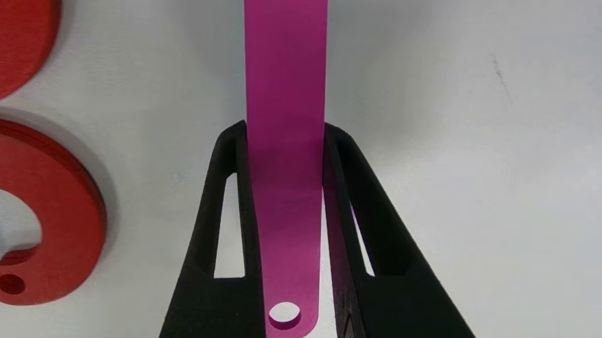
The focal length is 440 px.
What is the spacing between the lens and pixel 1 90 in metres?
0.116

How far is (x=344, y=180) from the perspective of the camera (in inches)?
4.11

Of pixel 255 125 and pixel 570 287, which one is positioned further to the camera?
pixel 570 287

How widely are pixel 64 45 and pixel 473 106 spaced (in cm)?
12.7

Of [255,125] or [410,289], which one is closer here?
[410,289]

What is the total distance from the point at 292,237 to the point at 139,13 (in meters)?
0.077

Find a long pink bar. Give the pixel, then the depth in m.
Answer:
(285,50), 0.106 m

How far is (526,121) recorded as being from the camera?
151 mm

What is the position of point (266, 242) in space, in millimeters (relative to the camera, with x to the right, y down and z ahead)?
(-10, 21, 127)

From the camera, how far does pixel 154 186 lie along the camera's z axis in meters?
0.145

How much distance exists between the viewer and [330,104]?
14.0 centimetres

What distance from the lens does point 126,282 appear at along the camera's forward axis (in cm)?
16.3

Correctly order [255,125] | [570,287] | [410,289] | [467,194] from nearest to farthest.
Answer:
1. [410,289]
2. [255,125]
3. [467,194]
4. [570,287]

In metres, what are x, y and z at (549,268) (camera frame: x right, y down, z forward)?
(0.096, 0.039, 0.184)

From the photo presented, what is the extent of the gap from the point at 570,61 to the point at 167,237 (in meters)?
0.143

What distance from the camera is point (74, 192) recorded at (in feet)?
0.441

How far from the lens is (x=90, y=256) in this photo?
14.7 cm

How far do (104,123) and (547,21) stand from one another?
13.7 centimetres
